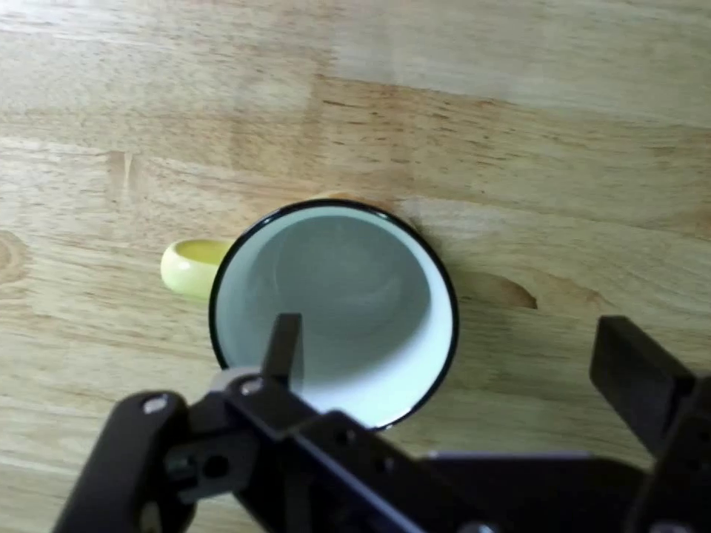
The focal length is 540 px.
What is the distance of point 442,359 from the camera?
0.681 ft

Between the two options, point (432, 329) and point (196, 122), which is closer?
point (432, 329)

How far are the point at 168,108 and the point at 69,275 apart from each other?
109 millimetres

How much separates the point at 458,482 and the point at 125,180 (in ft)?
0.84

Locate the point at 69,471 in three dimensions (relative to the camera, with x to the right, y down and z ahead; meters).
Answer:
(-0.175, 0.126, 0.331)

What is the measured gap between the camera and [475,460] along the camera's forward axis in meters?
0.10

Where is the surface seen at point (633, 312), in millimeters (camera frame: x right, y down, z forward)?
(146, 24, 287)

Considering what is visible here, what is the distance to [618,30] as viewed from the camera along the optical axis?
25.5cm

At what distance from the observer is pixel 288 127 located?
0.27m

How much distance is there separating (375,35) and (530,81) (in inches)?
3.05

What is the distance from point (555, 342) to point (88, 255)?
0.26 m

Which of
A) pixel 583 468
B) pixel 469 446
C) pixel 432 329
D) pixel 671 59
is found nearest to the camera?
pixel 583 468

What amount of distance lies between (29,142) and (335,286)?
176 mm

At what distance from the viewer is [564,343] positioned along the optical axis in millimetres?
294

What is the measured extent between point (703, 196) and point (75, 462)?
38.0cm

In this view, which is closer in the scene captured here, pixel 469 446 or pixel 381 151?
pixel 381 151

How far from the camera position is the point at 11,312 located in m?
0.31

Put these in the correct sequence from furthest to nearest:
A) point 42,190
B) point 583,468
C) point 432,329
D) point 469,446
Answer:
point 469,446 → point 42,190 → point 432,329 → point 583,468

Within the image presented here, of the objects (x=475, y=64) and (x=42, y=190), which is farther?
(x=42, y=190)

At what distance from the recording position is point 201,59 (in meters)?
0.27

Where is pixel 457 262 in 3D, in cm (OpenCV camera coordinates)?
(5.3, -0.2, 28.6)

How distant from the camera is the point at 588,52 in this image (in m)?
0.26

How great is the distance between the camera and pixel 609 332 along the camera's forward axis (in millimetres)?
151
